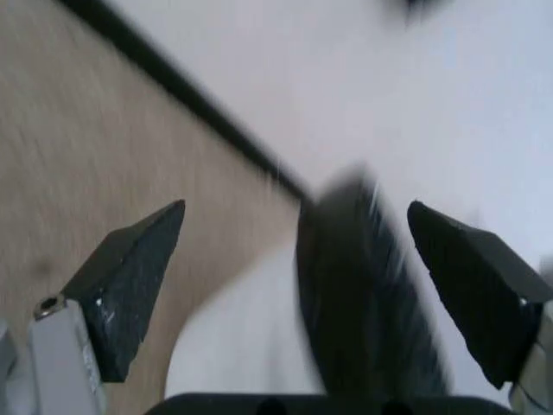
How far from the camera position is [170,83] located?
0.526m

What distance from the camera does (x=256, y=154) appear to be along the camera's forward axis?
68.7 cm

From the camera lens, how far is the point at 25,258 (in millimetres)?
281

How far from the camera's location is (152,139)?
473mm

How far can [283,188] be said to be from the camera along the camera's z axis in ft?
2.571

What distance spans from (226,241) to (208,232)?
43 mm

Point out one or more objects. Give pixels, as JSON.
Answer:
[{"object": "bag", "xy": [363, 295]}]

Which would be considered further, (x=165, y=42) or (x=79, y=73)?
(x=165, y=42)

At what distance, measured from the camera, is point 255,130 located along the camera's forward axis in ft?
2.117

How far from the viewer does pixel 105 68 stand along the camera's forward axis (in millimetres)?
441

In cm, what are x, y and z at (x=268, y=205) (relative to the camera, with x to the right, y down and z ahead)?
(-1.9, -0.8, 71.1)

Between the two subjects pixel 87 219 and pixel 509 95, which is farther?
pixel 509 95

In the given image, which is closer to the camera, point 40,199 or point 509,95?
point 40,199

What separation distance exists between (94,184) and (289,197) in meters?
0.529

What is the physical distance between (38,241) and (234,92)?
0.384 m

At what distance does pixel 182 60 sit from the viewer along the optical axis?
509 mm

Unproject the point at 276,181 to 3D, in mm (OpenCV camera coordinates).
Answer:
(1, -58, 759)

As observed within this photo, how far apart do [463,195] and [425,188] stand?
0.174m
